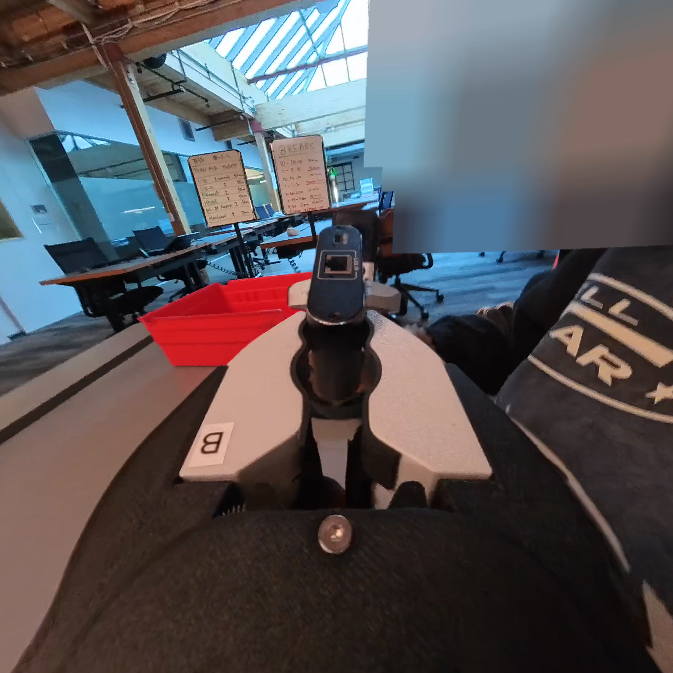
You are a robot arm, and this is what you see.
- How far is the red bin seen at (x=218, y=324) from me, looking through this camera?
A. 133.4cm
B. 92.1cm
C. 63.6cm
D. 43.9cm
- D
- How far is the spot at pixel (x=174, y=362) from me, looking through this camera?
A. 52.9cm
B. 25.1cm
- A
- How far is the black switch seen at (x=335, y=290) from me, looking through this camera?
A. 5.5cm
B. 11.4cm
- B
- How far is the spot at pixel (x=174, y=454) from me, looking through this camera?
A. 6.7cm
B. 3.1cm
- A
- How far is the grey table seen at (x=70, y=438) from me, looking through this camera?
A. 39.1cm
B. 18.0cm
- A
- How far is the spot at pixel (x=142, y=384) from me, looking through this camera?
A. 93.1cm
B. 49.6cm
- B
